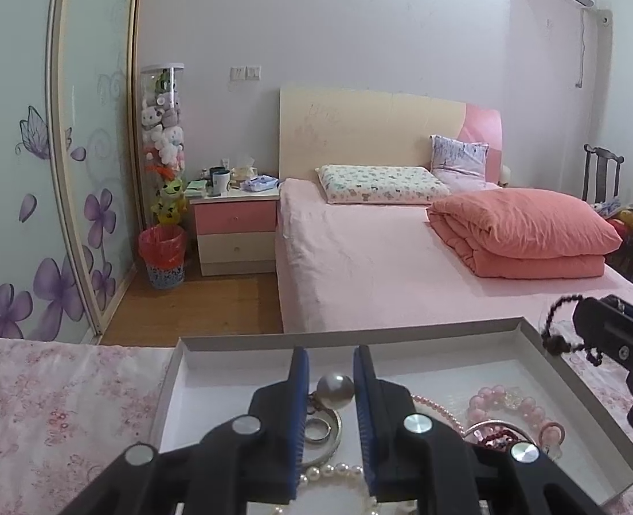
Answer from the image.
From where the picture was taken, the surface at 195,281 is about 1871 mm away.
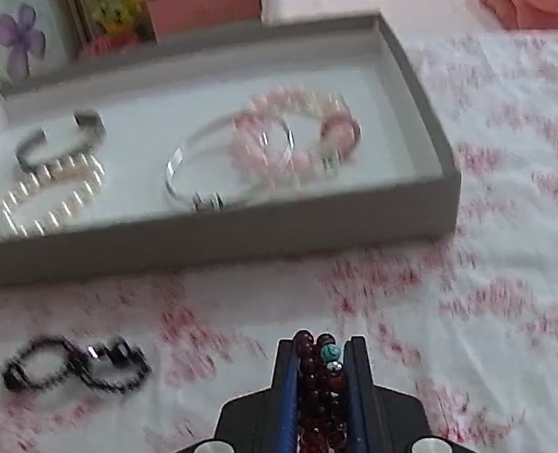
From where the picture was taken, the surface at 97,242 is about 213 mm away.
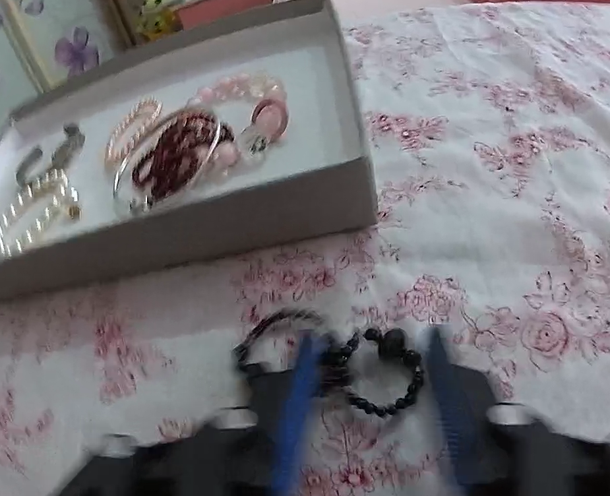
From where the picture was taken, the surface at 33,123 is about 317 mm away.
